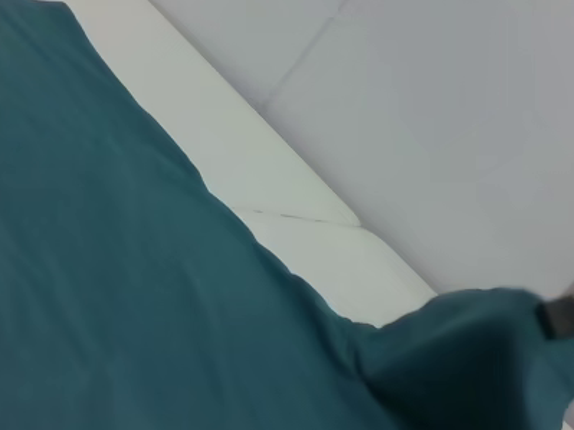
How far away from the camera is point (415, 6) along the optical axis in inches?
35.45

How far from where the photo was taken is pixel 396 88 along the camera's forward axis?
91.4cm

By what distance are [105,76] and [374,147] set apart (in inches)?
12.76

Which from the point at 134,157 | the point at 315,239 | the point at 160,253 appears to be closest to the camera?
the point at 160,253

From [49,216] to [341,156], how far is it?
51.5 cm

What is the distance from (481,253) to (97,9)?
1.505ft

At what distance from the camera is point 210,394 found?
441 mm

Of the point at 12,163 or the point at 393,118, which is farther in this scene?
the point at 393,118

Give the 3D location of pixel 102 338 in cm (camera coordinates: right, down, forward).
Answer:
(-8.7, 5.9, 41.4)

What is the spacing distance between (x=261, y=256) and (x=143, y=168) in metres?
0.105

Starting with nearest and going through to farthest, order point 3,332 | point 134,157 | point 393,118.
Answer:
point 3,332
point 134,157
point 393,118

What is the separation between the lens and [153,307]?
47.0 centimetres

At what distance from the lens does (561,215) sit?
82.9 centimetres

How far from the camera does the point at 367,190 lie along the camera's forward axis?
0.932 meters

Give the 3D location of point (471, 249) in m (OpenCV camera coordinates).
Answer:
(0.179, 0.033, 0.873)

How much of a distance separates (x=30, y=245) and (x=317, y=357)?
0.205 metres

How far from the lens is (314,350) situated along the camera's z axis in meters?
0.563

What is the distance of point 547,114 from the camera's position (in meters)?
0.833

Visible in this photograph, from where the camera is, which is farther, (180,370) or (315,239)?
(315,239)

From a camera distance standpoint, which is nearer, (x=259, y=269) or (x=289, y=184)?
(x=259, y=269)

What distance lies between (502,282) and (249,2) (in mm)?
427

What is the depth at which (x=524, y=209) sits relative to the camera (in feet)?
2.777

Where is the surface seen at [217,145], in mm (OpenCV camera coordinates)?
(-63, -63, 792)
